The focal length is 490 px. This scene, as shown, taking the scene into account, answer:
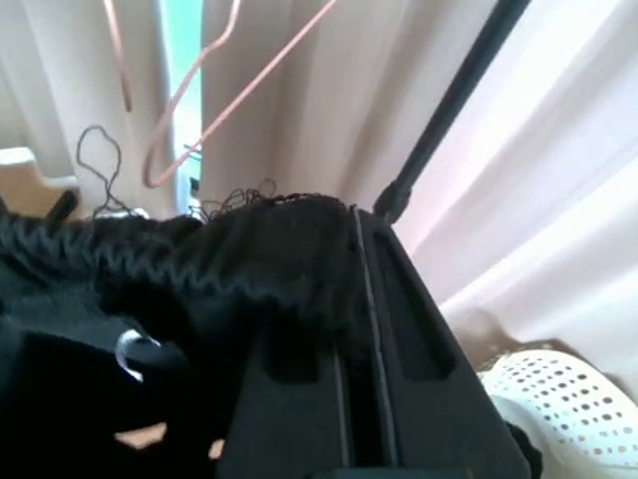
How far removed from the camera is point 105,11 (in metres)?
0.808

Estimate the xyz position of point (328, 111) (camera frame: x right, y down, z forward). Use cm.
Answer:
(1.4, -20.4, 78.1)

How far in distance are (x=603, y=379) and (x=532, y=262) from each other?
0.437 meters

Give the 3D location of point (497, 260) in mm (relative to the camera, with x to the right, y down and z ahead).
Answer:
(311, 37, 860)

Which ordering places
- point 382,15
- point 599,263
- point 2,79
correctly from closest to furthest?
1. point 382,15
2. point 599,263
3. point 2,79

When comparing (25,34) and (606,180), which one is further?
(25,34)

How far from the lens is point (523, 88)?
61.4 centimetres

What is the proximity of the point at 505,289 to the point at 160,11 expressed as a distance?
0.785 metres

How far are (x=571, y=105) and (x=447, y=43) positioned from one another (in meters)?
0.169

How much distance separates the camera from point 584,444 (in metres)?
1.156

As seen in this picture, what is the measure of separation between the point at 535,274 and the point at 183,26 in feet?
2.385

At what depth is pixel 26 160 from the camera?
137.0cm

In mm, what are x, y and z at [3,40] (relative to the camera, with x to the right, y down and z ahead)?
(-619, -391, 924)

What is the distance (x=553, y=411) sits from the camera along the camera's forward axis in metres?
1.206

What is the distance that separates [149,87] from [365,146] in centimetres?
40.7

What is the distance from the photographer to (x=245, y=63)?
73.6cm

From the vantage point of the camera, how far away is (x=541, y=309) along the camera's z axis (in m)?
0.962

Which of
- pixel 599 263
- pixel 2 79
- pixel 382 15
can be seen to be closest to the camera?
pixel 382 15

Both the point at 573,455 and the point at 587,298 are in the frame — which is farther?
the point at 573,455

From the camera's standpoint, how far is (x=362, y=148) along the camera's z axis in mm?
832

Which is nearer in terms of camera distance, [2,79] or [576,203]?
[576,203]

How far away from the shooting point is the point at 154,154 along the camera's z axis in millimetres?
1041
